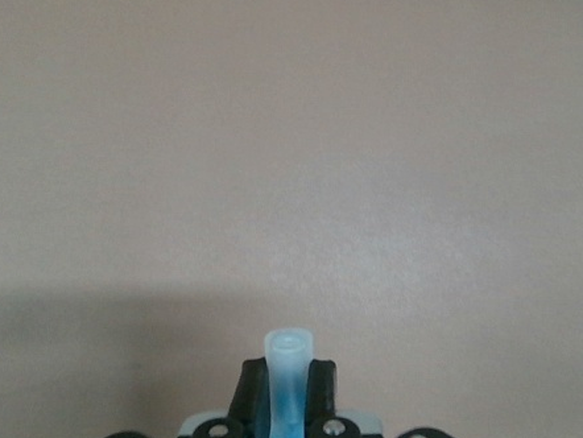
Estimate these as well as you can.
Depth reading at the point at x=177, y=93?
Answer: About 34.6 cm.
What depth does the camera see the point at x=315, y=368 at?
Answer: About 15.4 cm.
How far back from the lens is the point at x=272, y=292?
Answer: About 33.2 cm.
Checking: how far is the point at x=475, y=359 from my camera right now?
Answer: About 33.4 cm.
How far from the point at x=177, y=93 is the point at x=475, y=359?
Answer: About 26.7 cm.
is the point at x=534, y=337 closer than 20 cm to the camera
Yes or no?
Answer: No.
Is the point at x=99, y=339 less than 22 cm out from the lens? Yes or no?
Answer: No.
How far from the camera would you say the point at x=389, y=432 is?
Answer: About 32.5 cm.
